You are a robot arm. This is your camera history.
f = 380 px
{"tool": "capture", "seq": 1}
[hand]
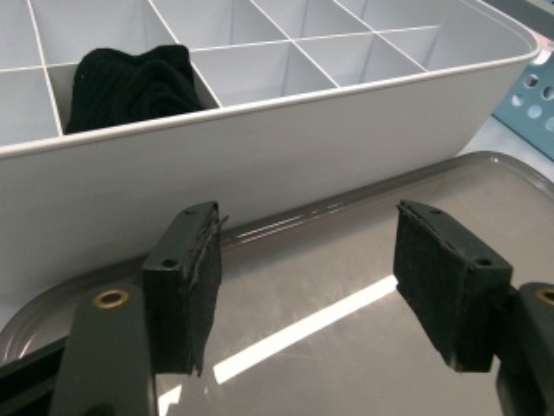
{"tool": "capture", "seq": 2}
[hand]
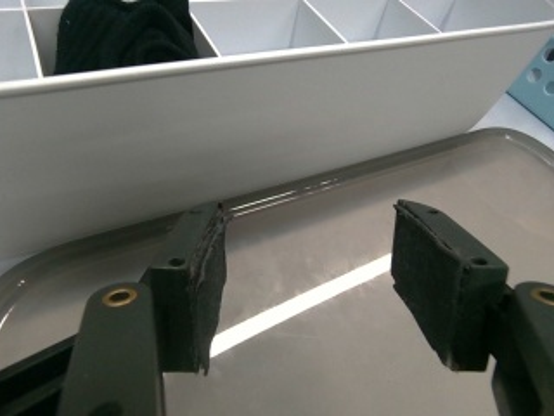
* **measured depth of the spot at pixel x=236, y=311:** 14cm
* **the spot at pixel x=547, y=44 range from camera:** 25cm
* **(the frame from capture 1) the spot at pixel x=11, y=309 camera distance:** 14cm
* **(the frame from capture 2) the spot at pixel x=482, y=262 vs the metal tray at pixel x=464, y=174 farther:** the metal tray at pixel x=464, y=174
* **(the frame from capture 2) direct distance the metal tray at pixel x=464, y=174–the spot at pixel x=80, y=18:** 20cm
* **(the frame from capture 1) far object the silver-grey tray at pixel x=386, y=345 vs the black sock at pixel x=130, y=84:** the silver-grey tray
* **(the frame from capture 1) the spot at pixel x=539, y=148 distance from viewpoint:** 28cm
